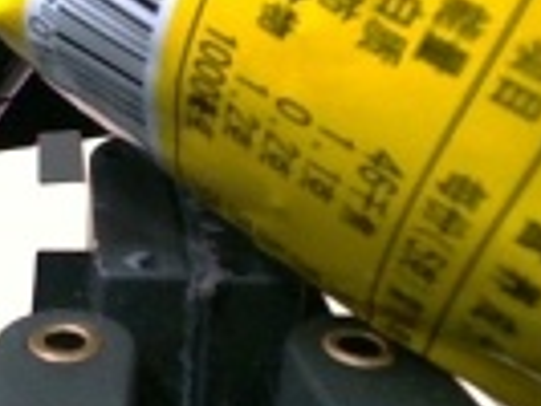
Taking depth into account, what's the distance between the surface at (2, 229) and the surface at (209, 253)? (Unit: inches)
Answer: About 11.3 in.
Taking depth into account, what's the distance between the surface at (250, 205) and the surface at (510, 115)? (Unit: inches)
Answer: About 0.9 in.
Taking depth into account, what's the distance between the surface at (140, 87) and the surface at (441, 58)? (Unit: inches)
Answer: About 1.0 in.
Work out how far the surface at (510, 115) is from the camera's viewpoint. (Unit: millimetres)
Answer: 66 mm, roughly.
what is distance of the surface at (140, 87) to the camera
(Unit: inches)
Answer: Estimated at 3.0 in.
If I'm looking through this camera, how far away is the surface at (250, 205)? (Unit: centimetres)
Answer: 8.0 cm from the camera.
